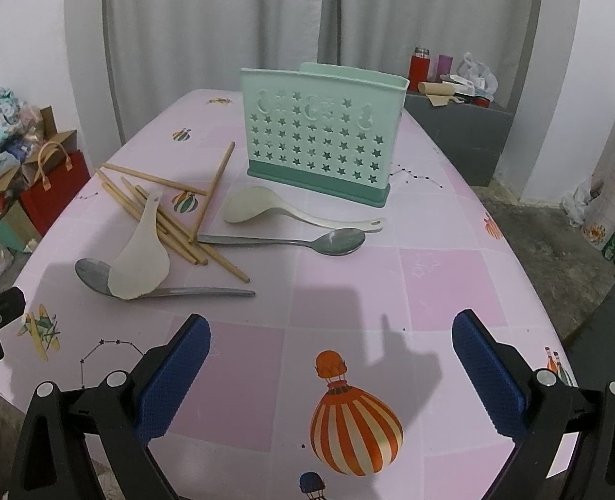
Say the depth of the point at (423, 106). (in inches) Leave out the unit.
39.1
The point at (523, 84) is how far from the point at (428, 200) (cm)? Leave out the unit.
131.8
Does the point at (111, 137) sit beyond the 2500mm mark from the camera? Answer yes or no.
No.
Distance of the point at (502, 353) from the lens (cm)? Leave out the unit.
7.2
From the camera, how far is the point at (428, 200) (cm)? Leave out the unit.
35.7
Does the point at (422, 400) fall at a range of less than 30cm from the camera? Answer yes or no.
Yes.
